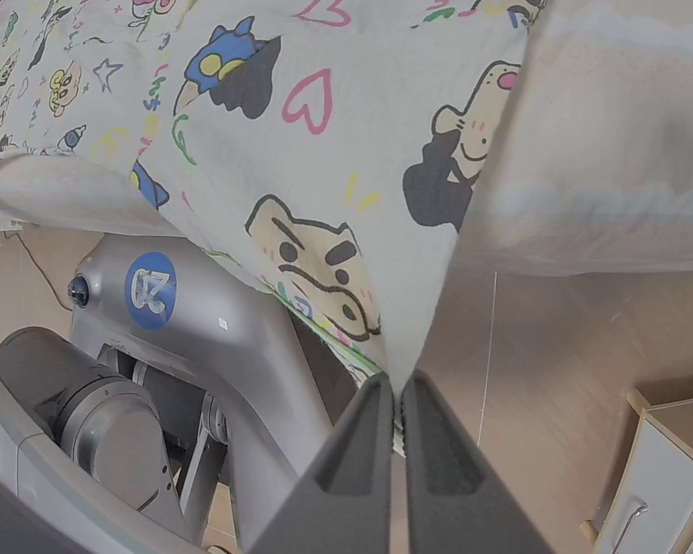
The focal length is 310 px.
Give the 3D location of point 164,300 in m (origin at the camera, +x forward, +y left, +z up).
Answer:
(0.359, 0.220, -0.034)

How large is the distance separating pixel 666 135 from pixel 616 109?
0.027 m

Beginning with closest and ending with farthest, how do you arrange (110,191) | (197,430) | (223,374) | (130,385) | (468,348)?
(110,191), (130,385), (223,374), (197,430), (468,348)

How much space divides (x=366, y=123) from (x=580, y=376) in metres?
0.610

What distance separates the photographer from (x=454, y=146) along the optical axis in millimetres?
79

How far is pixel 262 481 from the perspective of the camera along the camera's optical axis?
36.5cm

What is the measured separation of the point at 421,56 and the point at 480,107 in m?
0.024

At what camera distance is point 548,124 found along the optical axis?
0.085 meters

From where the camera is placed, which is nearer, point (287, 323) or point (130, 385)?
point (130, 385)

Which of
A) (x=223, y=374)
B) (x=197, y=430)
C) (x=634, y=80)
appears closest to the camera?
(x=634, y=80)

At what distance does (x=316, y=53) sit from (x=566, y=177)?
10.0 cm

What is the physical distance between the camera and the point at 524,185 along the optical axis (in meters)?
0.097

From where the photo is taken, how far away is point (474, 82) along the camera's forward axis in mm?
74

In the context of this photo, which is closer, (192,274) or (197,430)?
(192,274)

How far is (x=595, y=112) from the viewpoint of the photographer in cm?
8.0

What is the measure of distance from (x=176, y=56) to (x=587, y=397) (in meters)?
0.710

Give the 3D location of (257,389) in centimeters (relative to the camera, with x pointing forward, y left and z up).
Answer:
(34.6, 9.9, -12.6)

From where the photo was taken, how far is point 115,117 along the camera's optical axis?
123mm

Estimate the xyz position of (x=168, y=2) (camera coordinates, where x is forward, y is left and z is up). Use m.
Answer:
(0.119, 0.107, 0.143)

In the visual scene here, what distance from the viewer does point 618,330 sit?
1.450 ft

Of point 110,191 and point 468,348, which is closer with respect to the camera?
point 110,191

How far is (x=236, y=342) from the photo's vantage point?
347 millimetres

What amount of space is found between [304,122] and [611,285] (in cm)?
60.0
